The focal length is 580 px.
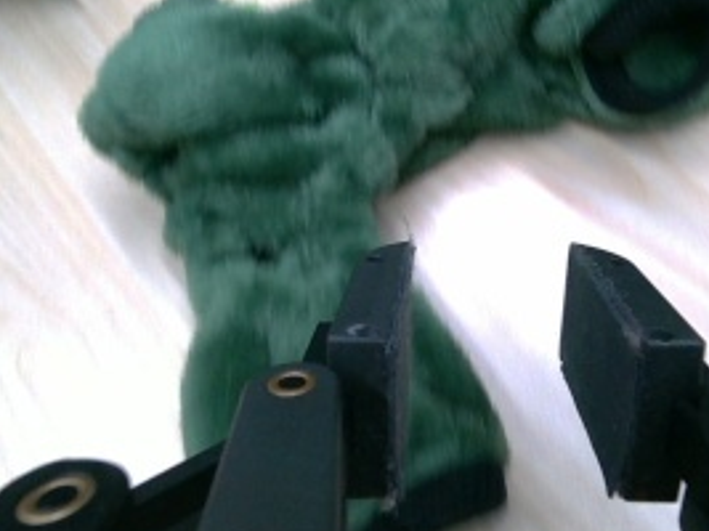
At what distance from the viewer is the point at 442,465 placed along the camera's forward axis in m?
0.114

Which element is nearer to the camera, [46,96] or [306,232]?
[306,232]

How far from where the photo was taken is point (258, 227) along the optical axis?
156 millimetres

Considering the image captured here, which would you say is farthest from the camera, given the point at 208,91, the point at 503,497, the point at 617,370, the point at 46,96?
the point at 46,96

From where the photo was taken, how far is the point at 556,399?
145mm

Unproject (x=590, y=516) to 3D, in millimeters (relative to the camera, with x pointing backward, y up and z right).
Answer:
(-131, -59, 55)

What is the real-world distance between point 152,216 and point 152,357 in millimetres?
49

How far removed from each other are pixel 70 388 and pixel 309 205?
8.6cm

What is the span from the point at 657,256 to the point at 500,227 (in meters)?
0.046

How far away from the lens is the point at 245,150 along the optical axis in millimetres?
158

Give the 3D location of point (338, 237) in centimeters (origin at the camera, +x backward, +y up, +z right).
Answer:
(-15.2, 0.7, -0.4)

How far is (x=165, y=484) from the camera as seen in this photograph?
0.068 metres

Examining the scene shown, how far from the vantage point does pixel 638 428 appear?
6.9 cm

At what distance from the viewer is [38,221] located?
20.7cm

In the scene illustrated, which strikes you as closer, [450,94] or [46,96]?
[450,94]

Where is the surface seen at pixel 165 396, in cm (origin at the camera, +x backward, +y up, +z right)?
(-16.7, -3.6, -5.1)

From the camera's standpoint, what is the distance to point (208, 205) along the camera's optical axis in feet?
0.526

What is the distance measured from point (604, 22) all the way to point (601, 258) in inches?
3.68

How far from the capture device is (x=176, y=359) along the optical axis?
0.171m

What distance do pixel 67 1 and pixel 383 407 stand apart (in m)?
0.268

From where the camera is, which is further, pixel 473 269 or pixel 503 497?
pixel 473 269

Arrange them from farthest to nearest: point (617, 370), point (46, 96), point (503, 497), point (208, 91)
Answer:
point (46, 96), point (208, 91), point (503, 497), point (617, 370)

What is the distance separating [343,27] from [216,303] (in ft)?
0.286
